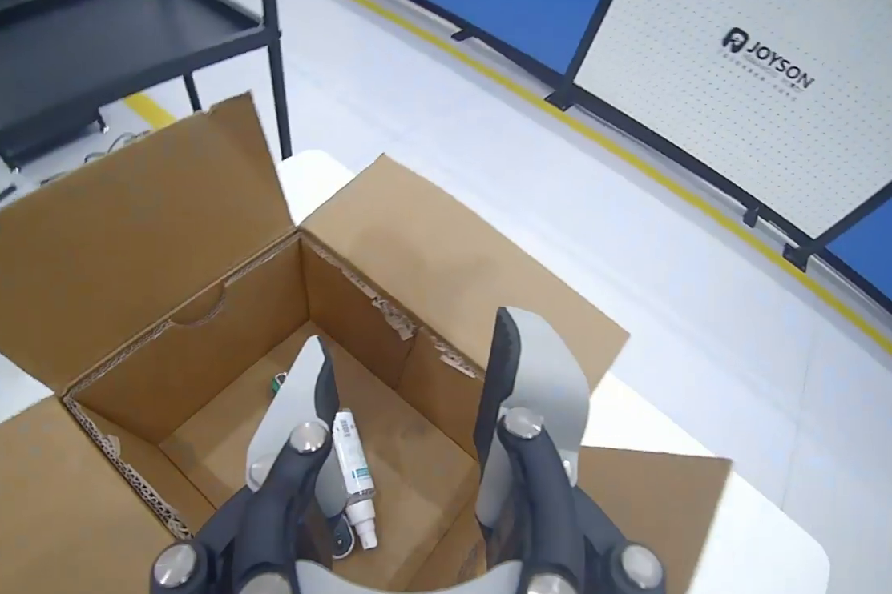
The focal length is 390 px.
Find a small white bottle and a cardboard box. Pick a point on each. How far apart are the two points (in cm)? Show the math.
Small white bottle: at (351, 455), depth ≈ 37.9 cm
Cardboard box: at (155, 285), depth ≈ 28.9 cm
Gap across the image ≈ 20.5 cm
Depth gap = 37.9 - 28.9 = 9.0 cm
Total distance = sqrt(gap across the image^2 + depth gap^2) = sqrt(20.5^2 + 9.0^2) = 22.4 cm
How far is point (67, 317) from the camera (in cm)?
25.1
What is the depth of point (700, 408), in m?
1.322
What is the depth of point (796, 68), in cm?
141.8
